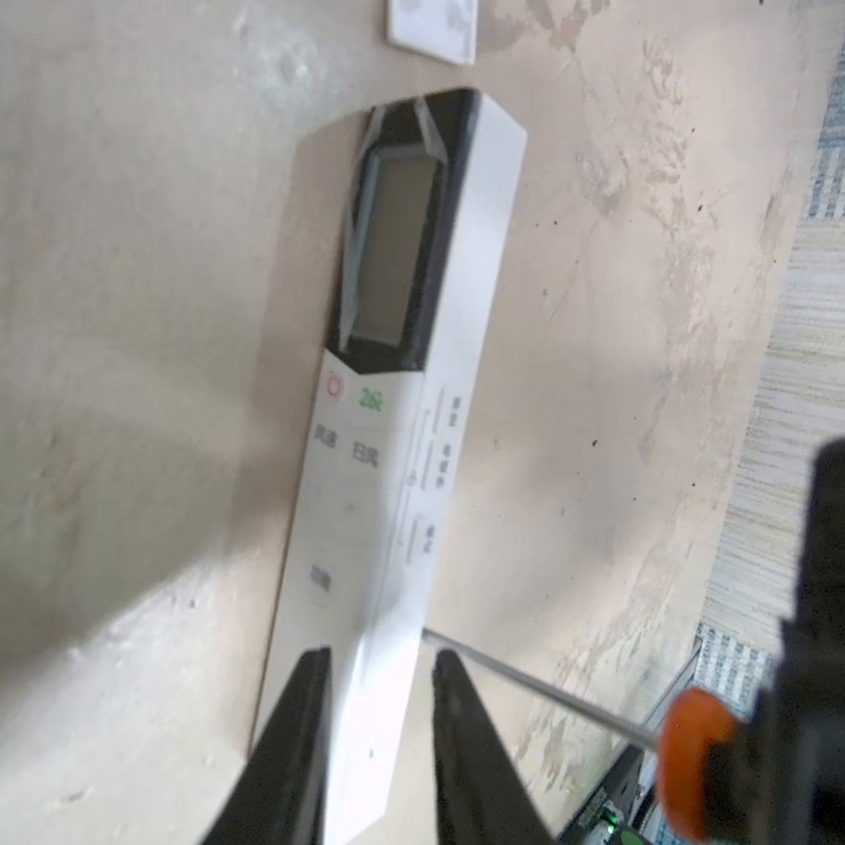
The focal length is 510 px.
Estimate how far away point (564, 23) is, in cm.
16.1
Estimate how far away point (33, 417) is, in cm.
8.1
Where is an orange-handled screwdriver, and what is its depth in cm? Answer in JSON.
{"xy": [696, 761], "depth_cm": 7.0}
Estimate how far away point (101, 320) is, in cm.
8.5
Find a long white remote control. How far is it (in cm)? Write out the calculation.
Location: (476, 301)
Opposite edges: (304, 453), (453, 484)
Size in pixels = √((453 − 304)² + (484 − 453)²) = 152 px
Actual size ≈ 3.4 cm
Distance from the camera = focal length × actual size / size in pixels = 510 × 3.4 / 152 = 11.4 cm
